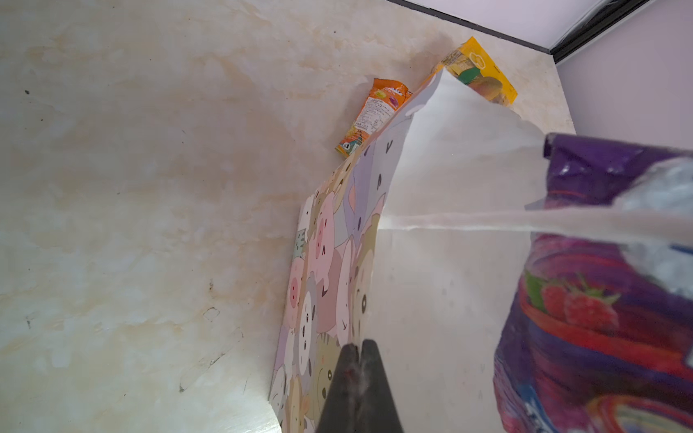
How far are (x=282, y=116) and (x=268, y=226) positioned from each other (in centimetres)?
14.4

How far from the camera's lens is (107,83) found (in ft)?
1.003

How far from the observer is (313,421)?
0.144m

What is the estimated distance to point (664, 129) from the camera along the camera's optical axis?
560mm

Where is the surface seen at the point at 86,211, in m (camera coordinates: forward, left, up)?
(0.280, 0.255, 0.005)

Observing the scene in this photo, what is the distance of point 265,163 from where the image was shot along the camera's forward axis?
1.162 ft

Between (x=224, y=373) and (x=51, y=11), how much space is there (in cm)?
40.7

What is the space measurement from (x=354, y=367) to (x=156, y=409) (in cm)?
29.4

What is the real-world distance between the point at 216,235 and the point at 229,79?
0.625 ft

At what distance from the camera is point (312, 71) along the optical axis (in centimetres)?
40.6

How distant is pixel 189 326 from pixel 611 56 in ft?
3.268

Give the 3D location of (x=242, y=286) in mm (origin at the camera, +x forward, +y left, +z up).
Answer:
(318, 116, -73)

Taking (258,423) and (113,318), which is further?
(258,423)

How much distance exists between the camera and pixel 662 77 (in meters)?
0.557

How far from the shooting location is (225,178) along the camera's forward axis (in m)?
0.333

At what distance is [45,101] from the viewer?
11.15 inches

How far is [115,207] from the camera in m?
0.289

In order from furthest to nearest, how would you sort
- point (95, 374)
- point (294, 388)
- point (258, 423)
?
point (258, 423) → point (95, 374) → point (294, 388)

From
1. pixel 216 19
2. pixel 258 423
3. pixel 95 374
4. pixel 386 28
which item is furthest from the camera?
pixel 386 28

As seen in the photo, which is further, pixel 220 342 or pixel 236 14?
pixel 236 14

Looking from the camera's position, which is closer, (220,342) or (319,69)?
(220,342)

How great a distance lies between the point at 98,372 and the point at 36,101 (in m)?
0.254

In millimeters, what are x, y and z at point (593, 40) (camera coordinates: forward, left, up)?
(655, -631, 418)
